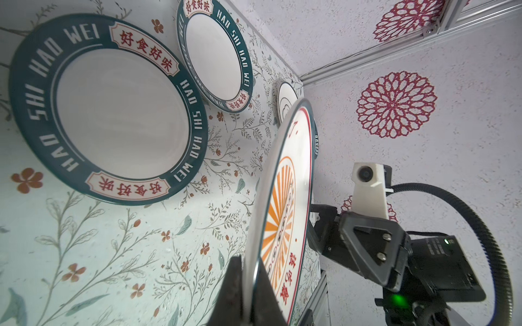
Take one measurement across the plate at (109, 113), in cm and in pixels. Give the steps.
Physical size ~ 17.4 cm
Edges: (47, 168), (169, 50)
Size in the image = sqrt((169 - 47)**2 + (168 - 50)**2) = 170 px
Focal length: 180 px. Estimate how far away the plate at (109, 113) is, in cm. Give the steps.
Distance from the camera = focal length * physical size / size in the image = 180 * 17.4 / 170 = 18.4 cm
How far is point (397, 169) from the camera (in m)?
0.612
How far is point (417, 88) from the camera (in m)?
0.585
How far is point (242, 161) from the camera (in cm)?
35.8
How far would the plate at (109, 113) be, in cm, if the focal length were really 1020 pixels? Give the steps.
Distance from the camera = focal length * physical size / size in the image = 1020 * 17.4 / 170 = 104.4 cm
